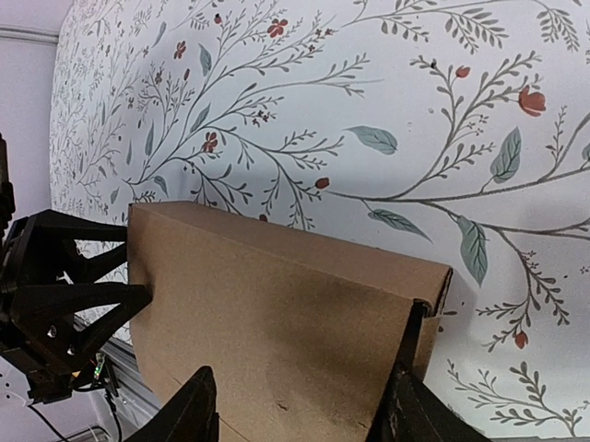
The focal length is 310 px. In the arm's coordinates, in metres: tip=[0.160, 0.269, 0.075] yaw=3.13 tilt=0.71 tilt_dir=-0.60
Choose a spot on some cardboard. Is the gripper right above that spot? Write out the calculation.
Cardboard: at (293, 313)
Going straight down, the gripper lands at: (316, 368)
Offset right in the image ≈ -0.010 m
Offset up in the image ≈ 0.019 m
Image right, in the arm's axes = (cos(yaw), sin(yaw)) = (cos(3.13), sin(3.13)) = (-1.000, 0.012)
Image up, in the arm's axes = (-sin(yaw), cos(yaw)) = (-0.012, -1.000)
Move = offset right * image right + offset up * image up = -0.010 * (-1.000, 0.012) + 0.019 * (-0.012, -1.000) = (0.010, -0.019) m
Goal = tip + move = (0.160, 0.269) + (0.010, -0.019) = (0.170, 0.250) m
Distance to move = sqrt(0.010^2 + (-0.019)^2) = 0.021 m
Lined up (within 0.02 m)? 0.021 >= 0.02, so no
